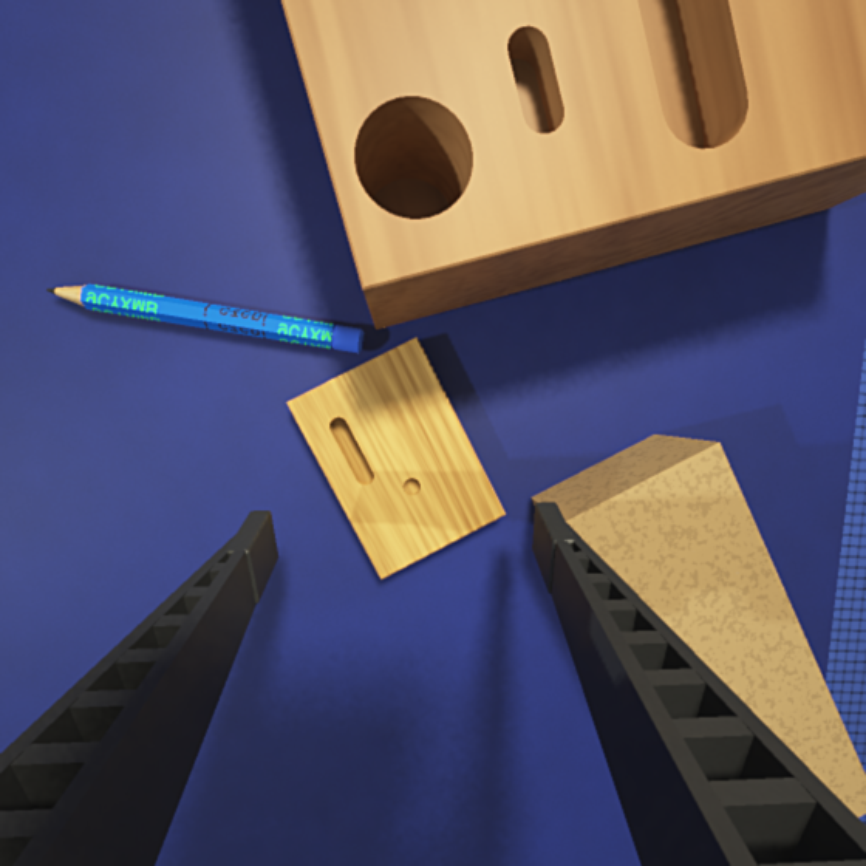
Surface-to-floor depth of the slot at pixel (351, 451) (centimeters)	0.6
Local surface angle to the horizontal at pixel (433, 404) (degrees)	0
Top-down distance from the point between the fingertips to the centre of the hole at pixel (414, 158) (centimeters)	8.1
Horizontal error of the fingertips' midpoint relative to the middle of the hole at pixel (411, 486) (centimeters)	0.8
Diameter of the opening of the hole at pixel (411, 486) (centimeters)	0.5
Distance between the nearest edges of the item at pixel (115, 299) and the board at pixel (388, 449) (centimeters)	0.4
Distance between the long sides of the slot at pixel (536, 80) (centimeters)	0.9
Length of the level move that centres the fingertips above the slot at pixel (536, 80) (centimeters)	10.1
